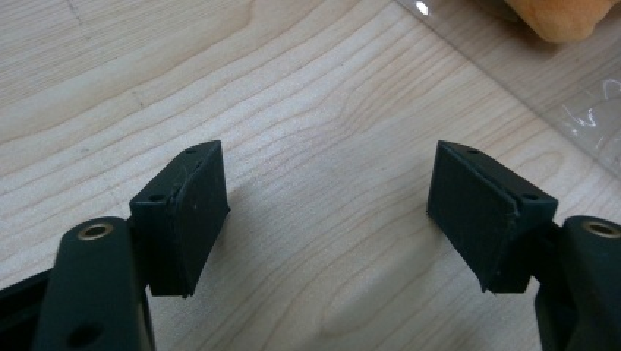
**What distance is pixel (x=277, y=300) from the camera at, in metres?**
about 0.091 meters

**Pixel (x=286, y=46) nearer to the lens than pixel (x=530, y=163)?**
nope

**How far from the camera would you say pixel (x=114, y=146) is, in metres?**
about 0.111 meters

